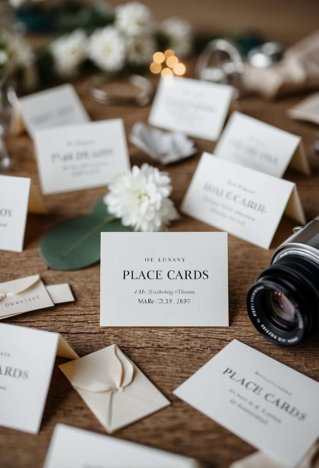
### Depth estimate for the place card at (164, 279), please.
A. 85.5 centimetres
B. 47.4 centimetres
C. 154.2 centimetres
B

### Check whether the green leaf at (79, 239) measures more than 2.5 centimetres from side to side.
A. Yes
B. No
A

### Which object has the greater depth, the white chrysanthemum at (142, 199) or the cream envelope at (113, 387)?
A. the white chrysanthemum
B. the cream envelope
A

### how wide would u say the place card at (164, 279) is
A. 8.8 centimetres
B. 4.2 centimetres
A

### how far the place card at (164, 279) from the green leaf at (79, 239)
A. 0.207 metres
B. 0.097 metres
B

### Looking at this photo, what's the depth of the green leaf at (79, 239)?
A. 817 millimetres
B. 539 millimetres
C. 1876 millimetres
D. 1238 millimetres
B

